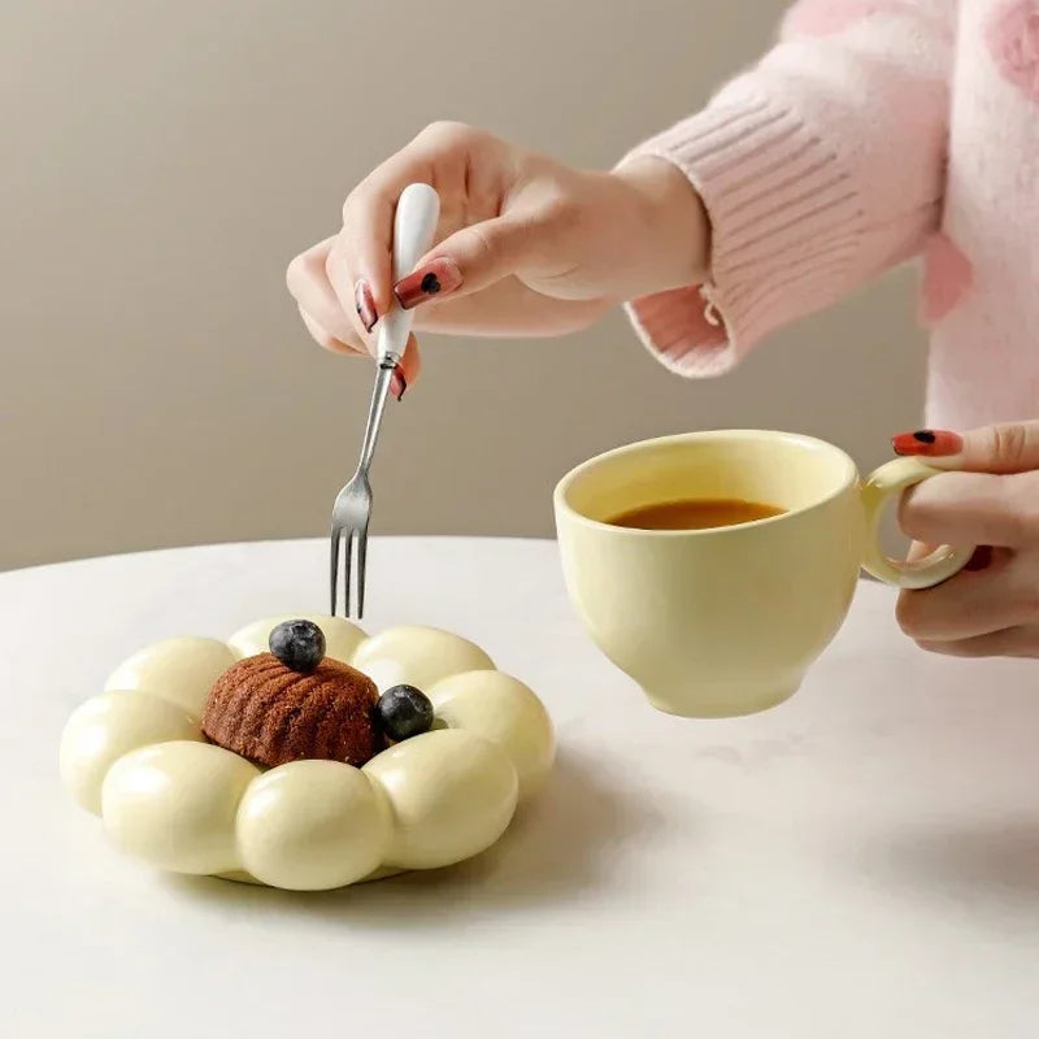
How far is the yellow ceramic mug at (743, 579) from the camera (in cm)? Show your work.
Opposite edges: (559, 555), (970, 555)
True size ~ 11.1 cm
Apparent size = 970 - 559 = 411 px
Focal length ~ 2830 px
Distance from the camera = focal length * true size / apparent size = 2830 * 11.1 / 411 = 76.4 cm
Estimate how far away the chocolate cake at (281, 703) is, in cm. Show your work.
Opposite edges: (204, 711), (375, 708)
True size ~ 4.9 cm
Apparent size = sqrt((375 - 204)**2 + (711 - 708)**2) = 171 px
Distance from the camera = focal length * true size / apparent size = 2830 * 4.9 / 171 = 81.1 cm
